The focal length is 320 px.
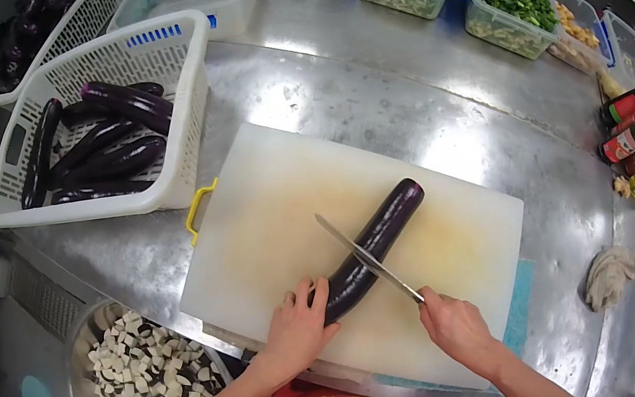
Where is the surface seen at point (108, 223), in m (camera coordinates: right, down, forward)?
(-0.440, 0.041, 0.566)

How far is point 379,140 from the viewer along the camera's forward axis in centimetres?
57.3

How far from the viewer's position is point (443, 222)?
492 millimetres

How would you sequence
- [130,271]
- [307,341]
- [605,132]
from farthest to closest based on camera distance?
[605,132] → [130,271] → [307,341]

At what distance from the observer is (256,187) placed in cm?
51.8

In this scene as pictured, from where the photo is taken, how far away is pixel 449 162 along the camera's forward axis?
1.815 feet

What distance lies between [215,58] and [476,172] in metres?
0.609

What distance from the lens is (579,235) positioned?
1.671ft

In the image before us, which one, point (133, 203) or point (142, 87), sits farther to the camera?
point (142, 87)

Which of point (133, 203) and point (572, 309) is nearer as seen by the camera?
point (133, 203)

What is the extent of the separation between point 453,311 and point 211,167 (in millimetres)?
468

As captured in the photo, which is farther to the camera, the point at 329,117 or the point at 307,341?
the point at 329,117

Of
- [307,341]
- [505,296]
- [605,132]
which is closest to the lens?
[307,341]

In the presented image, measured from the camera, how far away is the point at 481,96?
1.971 ft

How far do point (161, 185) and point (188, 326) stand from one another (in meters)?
0.262

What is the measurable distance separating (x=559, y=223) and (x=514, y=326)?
0.236m

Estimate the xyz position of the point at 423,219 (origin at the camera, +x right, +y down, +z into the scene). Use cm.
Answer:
(17.1, 3.3, 49.8)

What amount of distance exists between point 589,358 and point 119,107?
3.724 feet

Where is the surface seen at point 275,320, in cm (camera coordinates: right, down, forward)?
(-6.0, 16.4, 41.2)

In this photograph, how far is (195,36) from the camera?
1.467 ft

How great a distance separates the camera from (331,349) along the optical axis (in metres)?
0.468

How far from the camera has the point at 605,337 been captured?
44.1 centimetres

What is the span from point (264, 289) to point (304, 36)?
1.761 feet
